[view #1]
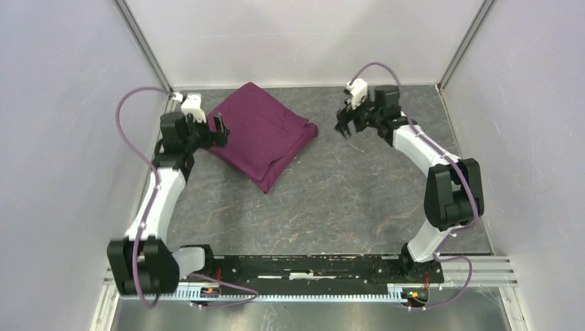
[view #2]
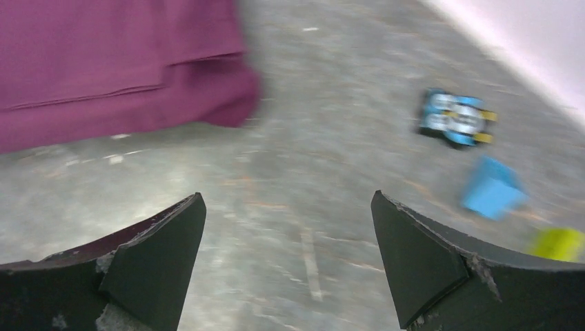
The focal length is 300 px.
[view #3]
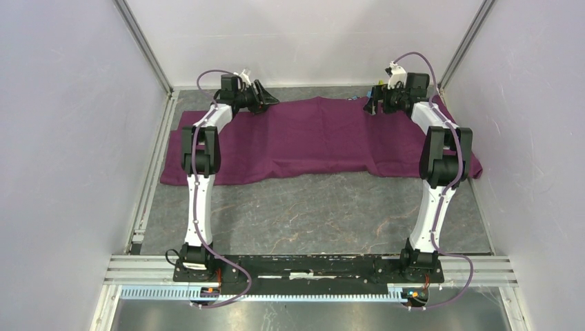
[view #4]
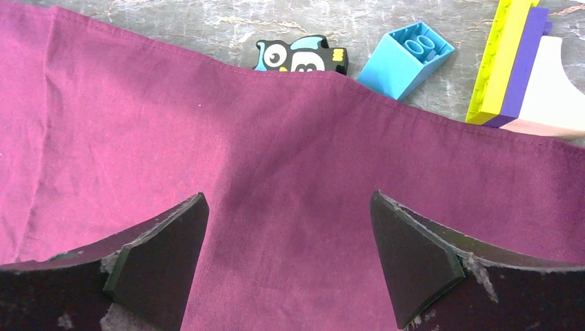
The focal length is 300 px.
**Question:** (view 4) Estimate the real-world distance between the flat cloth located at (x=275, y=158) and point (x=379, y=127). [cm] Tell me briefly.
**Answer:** Roughly 7.3 cm.

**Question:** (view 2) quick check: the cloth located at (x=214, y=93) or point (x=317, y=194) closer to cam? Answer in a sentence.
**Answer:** The cloth located at (x=214, y=93) is nearer.

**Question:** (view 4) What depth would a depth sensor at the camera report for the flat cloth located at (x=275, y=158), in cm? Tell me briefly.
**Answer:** About 18.8 cm.

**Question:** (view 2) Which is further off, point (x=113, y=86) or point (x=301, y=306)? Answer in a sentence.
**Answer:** Point (x=301, y=306) is deeper.

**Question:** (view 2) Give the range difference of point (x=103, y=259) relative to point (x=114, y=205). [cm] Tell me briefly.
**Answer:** -21.5 cm, approximately.

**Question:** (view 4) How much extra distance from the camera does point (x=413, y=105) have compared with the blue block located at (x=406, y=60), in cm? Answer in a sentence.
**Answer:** It's 3.1 cm farther away.

